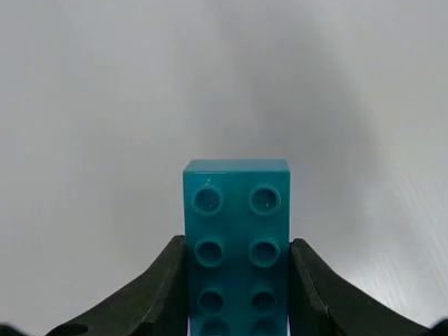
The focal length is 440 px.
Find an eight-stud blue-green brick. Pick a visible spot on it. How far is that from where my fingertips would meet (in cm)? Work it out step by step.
Where the fingertips would meet: at (239, 250), depth ≈ 14.9 cm
Eight-stud blue-green brick: at (236, 209), depth ≈ 12.6 cm
Ahead = object depth − fingertip depth = 12.6 − 14.9 = -2.3 cm
Right of the fingertips ≈ 0.0 cm
Down from the fingertips ≈ -1.5 cm
Distance = √(ahead² + right² + down²) = √((-2.3)² + 0.0² + (-1.5)²) = 2.7 cm
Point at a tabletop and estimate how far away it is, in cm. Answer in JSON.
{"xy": [240, 37], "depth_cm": 32.3}
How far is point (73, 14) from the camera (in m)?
0.345
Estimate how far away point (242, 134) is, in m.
0.323
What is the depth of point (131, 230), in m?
0.336
